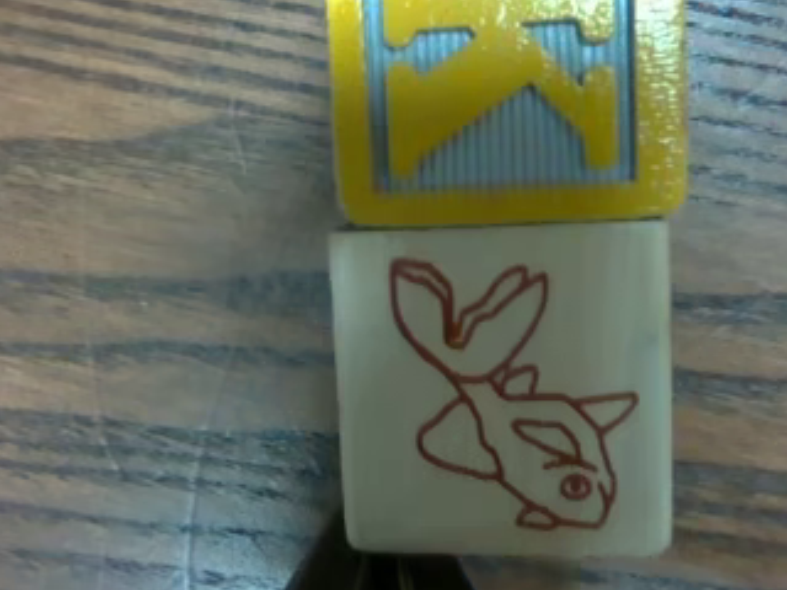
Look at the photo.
(1) The block at (500,323) — how wide is it in reality, in m?
Solution: 0.029 m
